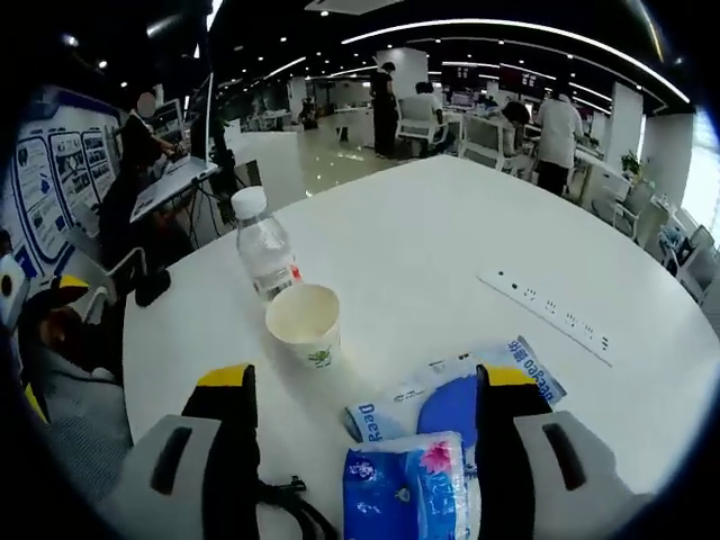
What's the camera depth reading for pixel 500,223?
46.5cm.

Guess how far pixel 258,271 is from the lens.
22.0cm.

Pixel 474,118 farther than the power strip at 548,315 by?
153.9cm.

